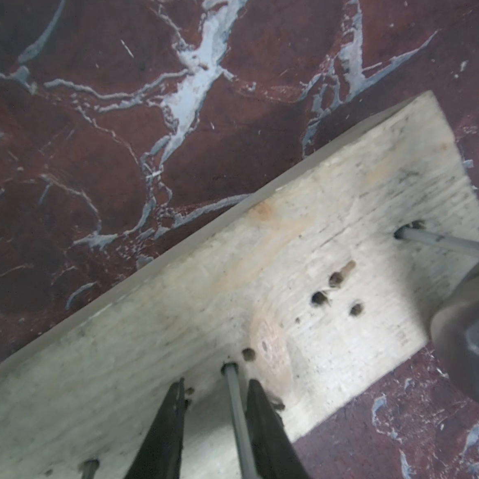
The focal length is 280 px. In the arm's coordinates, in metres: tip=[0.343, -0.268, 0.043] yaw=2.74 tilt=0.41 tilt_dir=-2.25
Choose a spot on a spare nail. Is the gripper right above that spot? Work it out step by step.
Spare nail: pixel (236, 411)
Where the gripper would land: (213, 385)
Offset right in the picture ~ 0.006 m
Offset up in the picture ~ 0.001 m
Picture right, in the arm's axes = (cos(yaw), sin(yaw)) = (cos(2.74), sin(2.74)) = (-0.920, 0.391)
Picture up, in the arm's axes = (-sin(yaw), cos(yaw)) = (-0.391, -0.920)
Move = offset right * picture right + offset up * picture up = 0.006 * (-0.920, 0.391) + 0.001 * (-0.391, -0.920) = (-0.006, 0.001) m
New position = tip + move = (0.343, -0.268) + (-0.006, 0.001) = (0.337, -0.267) m
Length of the move = sqrt((-0.006)**2 + 0.001**2) = 0.006 m
Lined up (within 0.02 m)? 0.006 < 0.02, so yes
